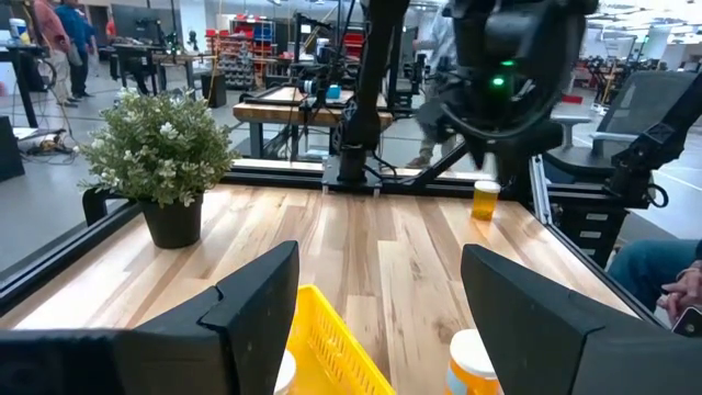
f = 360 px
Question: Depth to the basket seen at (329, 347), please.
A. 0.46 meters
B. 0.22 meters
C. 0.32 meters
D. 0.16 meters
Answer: C

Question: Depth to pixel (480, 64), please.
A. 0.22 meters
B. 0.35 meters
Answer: B

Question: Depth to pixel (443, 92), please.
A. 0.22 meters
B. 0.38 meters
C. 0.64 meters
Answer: B

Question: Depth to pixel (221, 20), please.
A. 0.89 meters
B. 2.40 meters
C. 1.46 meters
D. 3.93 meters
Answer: D

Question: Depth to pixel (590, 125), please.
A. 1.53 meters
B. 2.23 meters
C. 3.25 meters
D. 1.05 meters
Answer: B

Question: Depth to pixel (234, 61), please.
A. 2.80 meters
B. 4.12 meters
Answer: B

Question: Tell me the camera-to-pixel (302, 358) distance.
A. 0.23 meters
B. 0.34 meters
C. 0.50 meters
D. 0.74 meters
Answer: B

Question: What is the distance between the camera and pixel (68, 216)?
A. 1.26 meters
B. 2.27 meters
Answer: B

